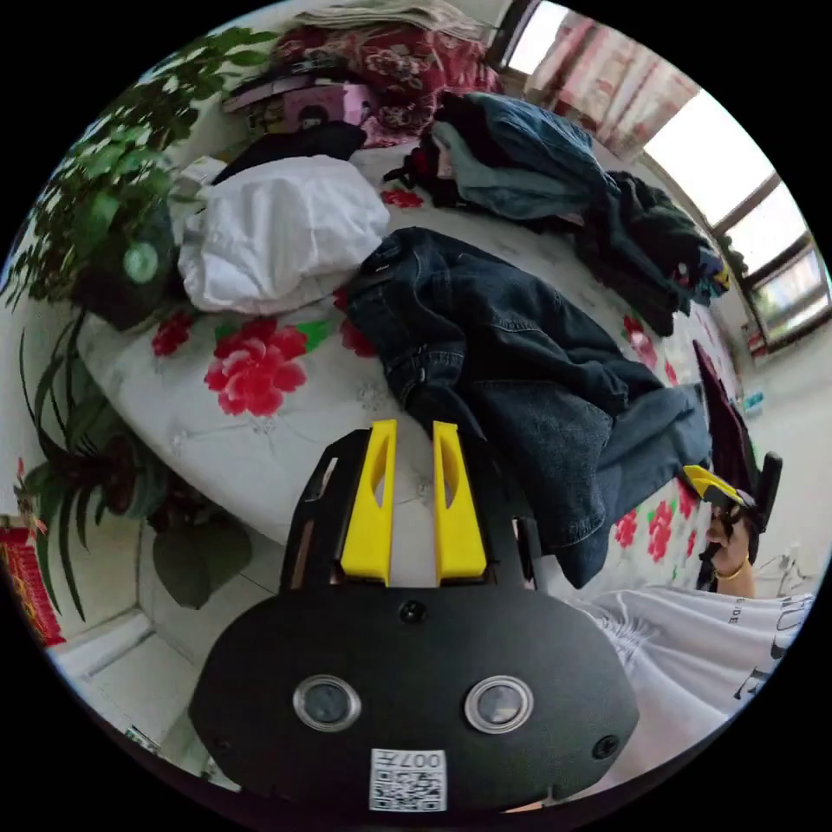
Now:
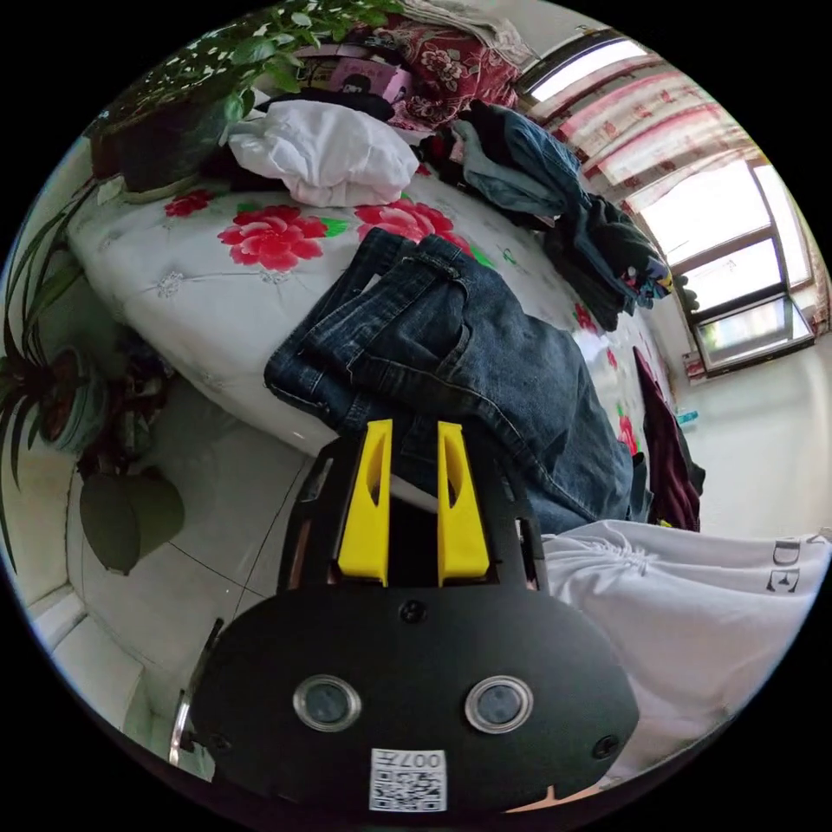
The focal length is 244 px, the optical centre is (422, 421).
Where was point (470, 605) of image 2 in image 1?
on the gripper
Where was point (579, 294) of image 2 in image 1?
[627, 301]
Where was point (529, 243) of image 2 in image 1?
[558, 253]
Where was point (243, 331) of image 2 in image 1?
[252, 491]
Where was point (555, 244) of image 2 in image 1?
[589, 247]
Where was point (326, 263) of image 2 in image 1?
[314, 389]
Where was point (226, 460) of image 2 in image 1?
hidden
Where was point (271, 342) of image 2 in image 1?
[279, 500]
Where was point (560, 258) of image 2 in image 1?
[597, 263]
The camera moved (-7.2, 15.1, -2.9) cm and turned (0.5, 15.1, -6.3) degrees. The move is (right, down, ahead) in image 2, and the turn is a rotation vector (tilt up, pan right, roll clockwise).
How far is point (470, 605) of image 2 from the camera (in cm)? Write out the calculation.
Match in image 1: it moves with the camera, so can't triangulate
Estimated depth ≈ 4.7 cm
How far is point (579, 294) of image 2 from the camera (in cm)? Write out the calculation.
Match in image 1: (627, 301)
Lens distortion: too large to triangulate
Estimated depth ≈ 66.1 cm
